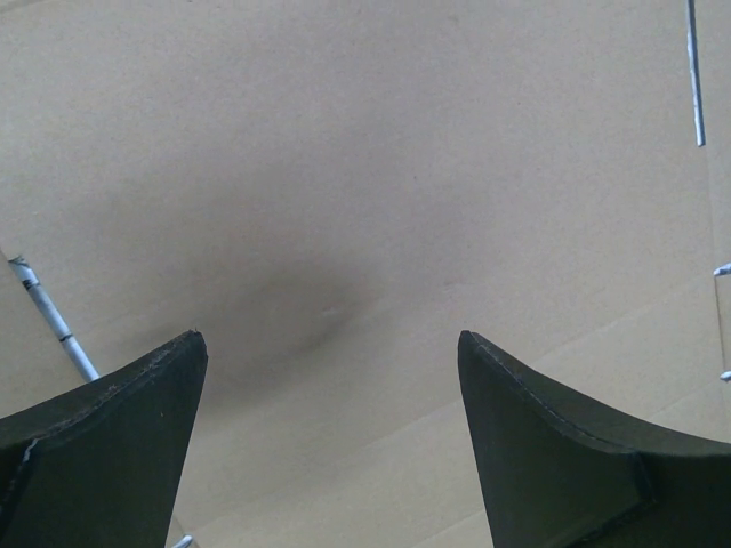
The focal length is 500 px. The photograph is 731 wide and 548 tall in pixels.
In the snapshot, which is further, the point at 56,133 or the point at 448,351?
the point at 448,351

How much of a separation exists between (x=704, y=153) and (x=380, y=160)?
147mm

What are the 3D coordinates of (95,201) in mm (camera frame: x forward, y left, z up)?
(152, 84, 23)

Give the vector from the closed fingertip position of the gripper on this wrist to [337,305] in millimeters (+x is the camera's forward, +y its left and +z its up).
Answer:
(35, 0, 9)

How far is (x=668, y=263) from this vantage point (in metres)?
0.225

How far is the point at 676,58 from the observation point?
0.656ft

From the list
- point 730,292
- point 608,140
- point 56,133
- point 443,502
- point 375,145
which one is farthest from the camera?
point 730,292

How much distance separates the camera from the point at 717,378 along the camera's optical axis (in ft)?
0.830

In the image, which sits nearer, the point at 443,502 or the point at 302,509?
the point at 302,509

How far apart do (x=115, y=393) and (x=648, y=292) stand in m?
0.220

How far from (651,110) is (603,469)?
18.6 centimetres

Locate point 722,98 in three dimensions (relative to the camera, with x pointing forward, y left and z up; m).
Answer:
(0.211, -0.151, 0.074)

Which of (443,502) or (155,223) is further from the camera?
(443,502)

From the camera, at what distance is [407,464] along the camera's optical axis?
8.25 inches

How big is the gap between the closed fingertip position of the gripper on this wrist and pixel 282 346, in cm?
3.8

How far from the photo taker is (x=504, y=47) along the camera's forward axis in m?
0.178

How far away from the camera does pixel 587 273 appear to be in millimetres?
213

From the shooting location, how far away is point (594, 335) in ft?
0.729

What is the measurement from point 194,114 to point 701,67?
0.200 meters

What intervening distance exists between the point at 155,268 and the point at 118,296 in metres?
0.015

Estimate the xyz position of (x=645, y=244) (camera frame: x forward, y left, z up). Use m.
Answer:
(0.218, -0.123, 0.013)

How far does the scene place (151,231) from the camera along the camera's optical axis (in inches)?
6.24

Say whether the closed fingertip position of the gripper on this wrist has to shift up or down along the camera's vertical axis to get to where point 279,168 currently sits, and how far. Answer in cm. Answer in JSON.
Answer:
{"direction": "up", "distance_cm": 5.6}

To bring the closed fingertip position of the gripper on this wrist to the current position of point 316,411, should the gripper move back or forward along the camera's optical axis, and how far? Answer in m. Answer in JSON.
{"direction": "forward", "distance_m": 0.043}

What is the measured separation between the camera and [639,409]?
0.793ft

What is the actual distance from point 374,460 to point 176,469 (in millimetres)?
101

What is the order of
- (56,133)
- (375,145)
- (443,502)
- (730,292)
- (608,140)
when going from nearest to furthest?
(56,133) < (375,145) < (608,140) < (443,502) < (730,292)
